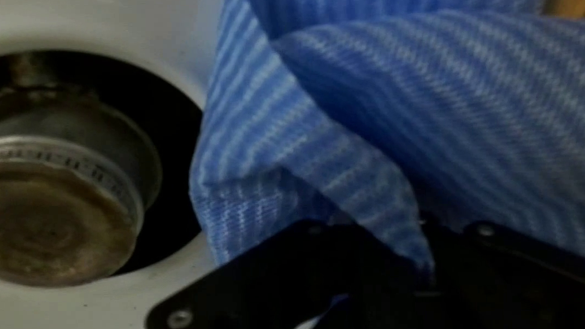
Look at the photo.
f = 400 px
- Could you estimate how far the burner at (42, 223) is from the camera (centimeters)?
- 12.5 cm
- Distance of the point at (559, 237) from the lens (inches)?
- 5.2 in
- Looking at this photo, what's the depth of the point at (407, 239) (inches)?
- 4.5 in
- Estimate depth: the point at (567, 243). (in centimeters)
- 13.2 cm
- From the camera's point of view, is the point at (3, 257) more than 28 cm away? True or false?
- False
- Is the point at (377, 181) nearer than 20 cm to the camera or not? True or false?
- True
